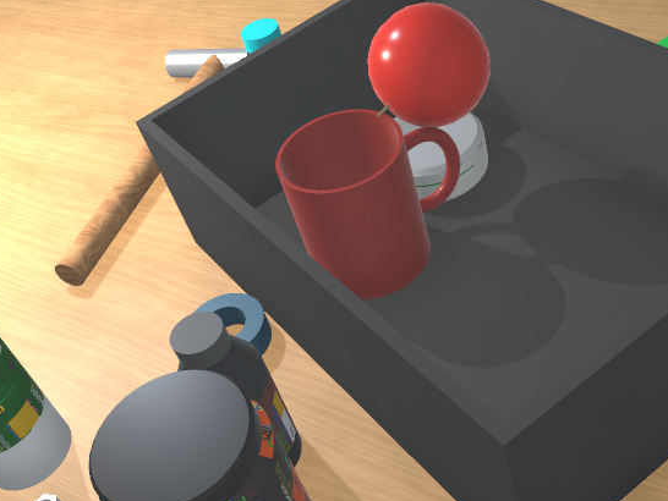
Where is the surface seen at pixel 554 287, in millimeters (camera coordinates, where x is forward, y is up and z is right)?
(599, -24, 144)

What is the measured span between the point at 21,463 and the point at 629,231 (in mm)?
424

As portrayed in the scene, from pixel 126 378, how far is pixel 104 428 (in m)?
0.219

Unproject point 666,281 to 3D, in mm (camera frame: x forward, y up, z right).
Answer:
(579, -20, 209)

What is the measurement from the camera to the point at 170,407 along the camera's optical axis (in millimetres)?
426

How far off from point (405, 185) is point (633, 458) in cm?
22.3

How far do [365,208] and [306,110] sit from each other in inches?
6.67

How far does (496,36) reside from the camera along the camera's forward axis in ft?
2.244

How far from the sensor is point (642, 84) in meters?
0.580

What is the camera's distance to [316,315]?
1.751ft

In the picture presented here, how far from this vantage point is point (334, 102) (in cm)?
73.4

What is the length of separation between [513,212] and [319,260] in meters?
0.146

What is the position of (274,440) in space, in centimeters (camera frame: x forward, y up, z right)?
(42.5, -8.8, -2.8)

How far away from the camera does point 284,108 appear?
2.324 ft

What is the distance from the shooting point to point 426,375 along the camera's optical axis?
42.5 cm

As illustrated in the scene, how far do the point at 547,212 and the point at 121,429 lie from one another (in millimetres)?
354

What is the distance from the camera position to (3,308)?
2.405 feet

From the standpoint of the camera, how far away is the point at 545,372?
553mm
